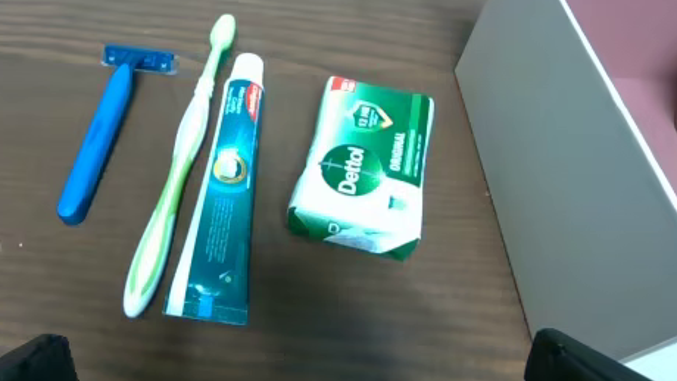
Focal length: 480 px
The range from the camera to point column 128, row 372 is 17.9 centimeters.
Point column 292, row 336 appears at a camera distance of 19.8 centimeters.
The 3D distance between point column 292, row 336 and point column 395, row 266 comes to 5.8 centimeters.
